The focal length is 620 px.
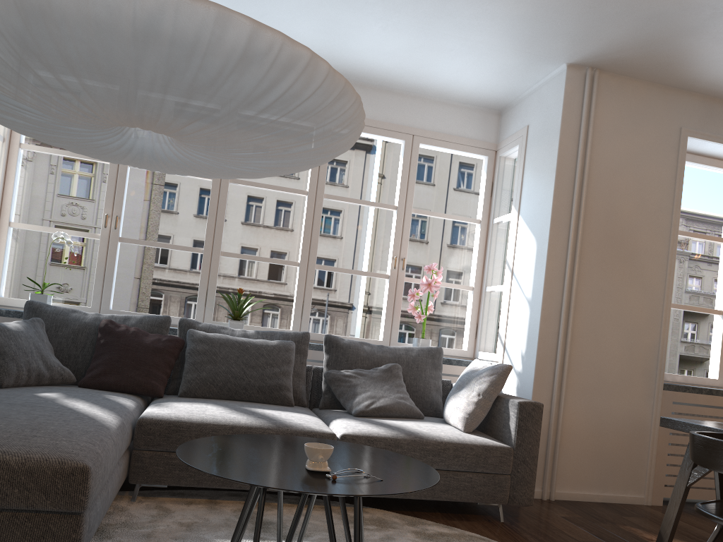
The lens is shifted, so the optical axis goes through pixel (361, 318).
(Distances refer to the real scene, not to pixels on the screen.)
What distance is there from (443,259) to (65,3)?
53.7 metres

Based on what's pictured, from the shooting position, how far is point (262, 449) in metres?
2.11

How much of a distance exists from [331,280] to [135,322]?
5441cm

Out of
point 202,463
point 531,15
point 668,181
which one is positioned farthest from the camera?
point 668,181

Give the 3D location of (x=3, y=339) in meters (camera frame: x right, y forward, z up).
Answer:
(-1.83, 3.18, -0.11)

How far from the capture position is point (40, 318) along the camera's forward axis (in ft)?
11.6

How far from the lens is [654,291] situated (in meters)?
4.17

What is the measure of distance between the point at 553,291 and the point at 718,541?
6.01 feet

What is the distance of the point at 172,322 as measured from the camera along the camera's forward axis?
14.3 feet

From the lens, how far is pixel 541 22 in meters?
3.56

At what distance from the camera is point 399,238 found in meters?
4.75

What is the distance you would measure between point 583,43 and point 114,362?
10.9 ft

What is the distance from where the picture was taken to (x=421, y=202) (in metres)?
55.0

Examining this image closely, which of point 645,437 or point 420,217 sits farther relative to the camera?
point 420,217

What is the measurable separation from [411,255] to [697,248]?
2436 centimetres

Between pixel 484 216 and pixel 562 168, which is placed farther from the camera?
pixel 484 216

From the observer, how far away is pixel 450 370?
4.50 m

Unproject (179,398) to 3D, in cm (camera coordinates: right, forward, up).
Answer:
(-101, 346, -45)

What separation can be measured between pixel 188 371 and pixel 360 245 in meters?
54.8

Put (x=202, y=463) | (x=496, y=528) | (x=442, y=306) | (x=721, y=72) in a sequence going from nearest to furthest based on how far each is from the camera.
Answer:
(x=202, y=463), (x=496, y=528), (x=721, y=72), (x=442, y=306)

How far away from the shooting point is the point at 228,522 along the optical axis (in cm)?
274

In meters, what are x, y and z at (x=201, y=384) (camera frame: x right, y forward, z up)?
(-0.91, 3.54, -0.38)
